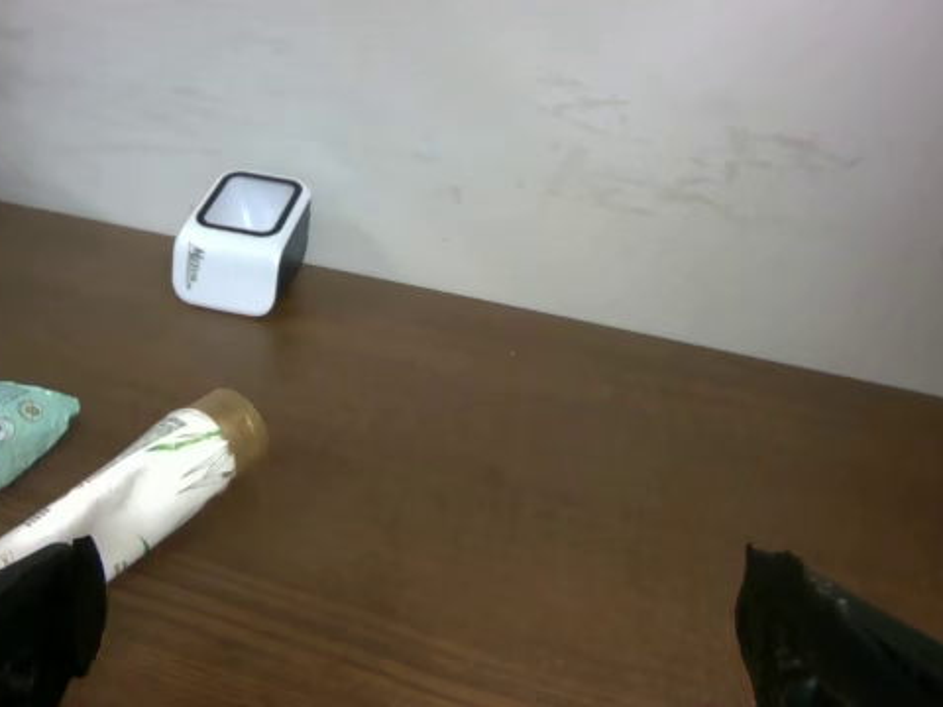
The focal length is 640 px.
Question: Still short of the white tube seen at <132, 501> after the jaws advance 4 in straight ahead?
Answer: yes

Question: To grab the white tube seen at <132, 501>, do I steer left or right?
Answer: left

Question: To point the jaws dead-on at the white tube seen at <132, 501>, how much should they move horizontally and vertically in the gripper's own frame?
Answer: left 4.8 in and down 4.2 in

